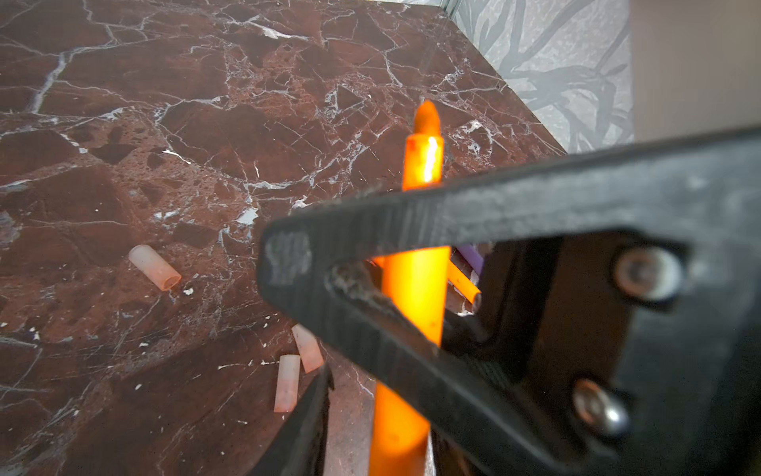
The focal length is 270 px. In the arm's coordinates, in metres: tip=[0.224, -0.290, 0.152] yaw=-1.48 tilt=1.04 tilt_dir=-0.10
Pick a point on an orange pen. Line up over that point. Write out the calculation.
Orange pen: at (416, 289)
Where the gripper would land: (319, 401)
Gap right in the picture ≈ -0.006 m (measured parallel to the ground, though from here the point appears right of the landing spot)
Gap up in the picture ≈ 0.018 m
Picture right, in the arm's axes = (cos(yaw), sin(yaw)) = (cos(-1.48), sin(-1.48)) = (0.091, -0.996)
Picture up, in the arm's axes = (-sin(yaw), cos(yaw)) = (0.996, 0.091)
Move = gap right * picture right + gap up * picture up = -0.006 * (0.091, -0.996) + 0.018 * (0.996, 0.091) = (0.017, 0.008) m
Goal = tip + move = (0.224, -0.290) + (0.017, 0.008) = (0.241, -0.282) m
Distance to move = sqrt(0.017^2 + 0.008^2) = 0.019 m
Lined up to begin with (within 0.02 m)? 0.019 < 0.02, so yes
